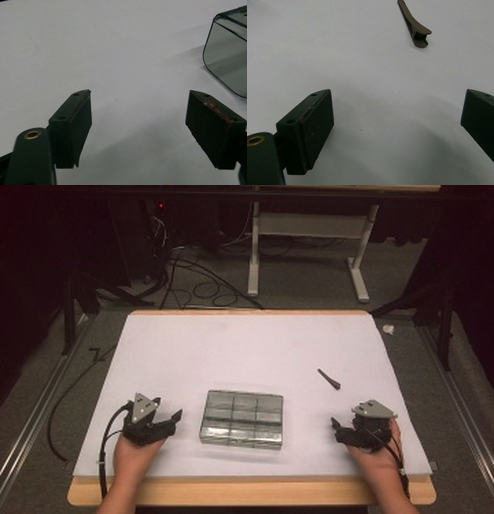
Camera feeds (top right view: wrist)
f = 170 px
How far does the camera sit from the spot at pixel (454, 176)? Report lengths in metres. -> 0.096 metres
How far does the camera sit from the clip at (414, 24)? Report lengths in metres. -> 0.161 metres
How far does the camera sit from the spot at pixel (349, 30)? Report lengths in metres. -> 0.155 metres
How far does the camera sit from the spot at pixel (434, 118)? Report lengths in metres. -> 0.116 metres
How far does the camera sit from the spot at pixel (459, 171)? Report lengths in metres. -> 0.098 metres
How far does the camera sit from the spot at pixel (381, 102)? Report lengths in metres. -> 0.118 metres
